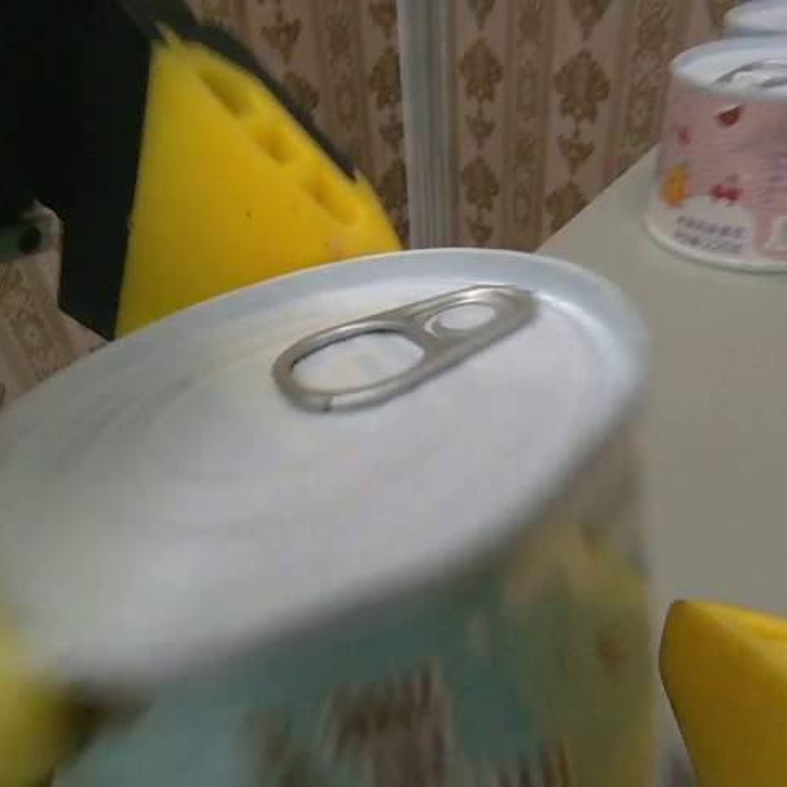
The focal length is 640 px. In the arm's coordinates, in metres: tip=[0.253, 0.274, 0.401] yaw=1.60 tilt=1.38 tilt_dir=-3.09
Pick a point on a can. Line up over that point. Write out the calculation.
Can: pixel (773, 135)
Spot straight below the gripper: (372, 636)
Offset right in the picture ≈ 0.135 m
Offset up in the picture ≈ 0.158 m
Picture right, in the arm's axes = (cos(yaw), sin(yaw)) = (cos(1.60), sin(1.60)) = (-0.029, 1.000)
Picture up, in the arm's axes = (-sin(yaw), cos(yaw)) = (-1.000, -0.029)
Move = offset right × picture right + offset up × picture up = 0.135 × (-0.029, 1.000) + 0.158 × (-1.000, -0.029) = (-0.162, 0.130) m
Goal = tip + move = (0.253, 0.274) + (-0.162, 0.130) = (0.091, 0.404) m
Length of the move = √((-0.162)² + 0.130²) = 0.208 m
Lined up to begin with (within 0.02 m)? 0.208 ≥ 0.02, so no
